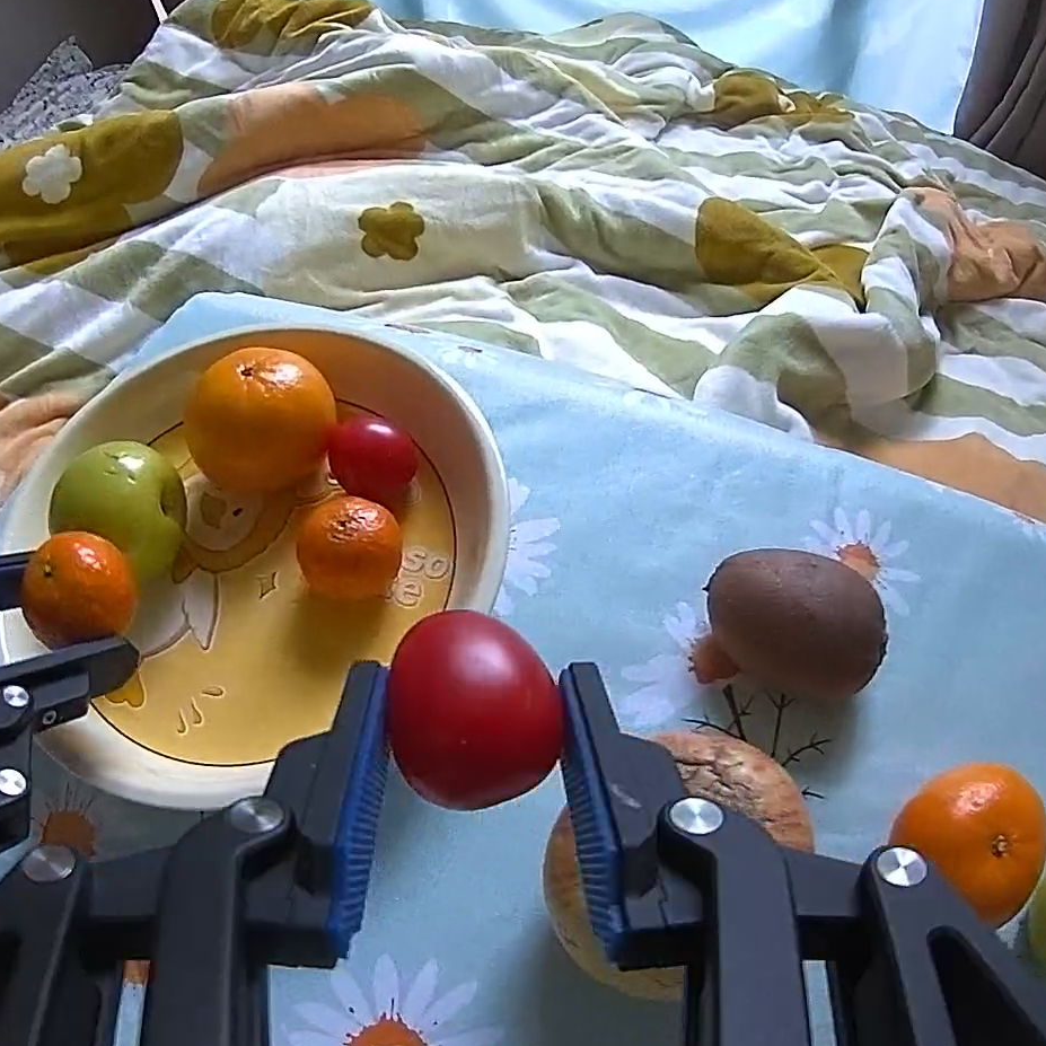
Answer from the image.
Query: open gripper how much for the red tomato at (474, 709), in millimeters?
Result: 29 millimeters wide.
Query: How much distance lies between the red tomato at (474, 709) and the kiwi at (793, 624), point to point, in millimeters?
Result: It's about 140 millimeters.
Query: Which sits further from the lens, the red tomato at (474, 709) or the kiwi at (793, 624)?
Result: I think the kiwi.
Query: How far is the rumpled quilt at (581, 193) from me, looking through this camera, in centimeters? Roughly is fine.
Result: Close to 64 centimeters.
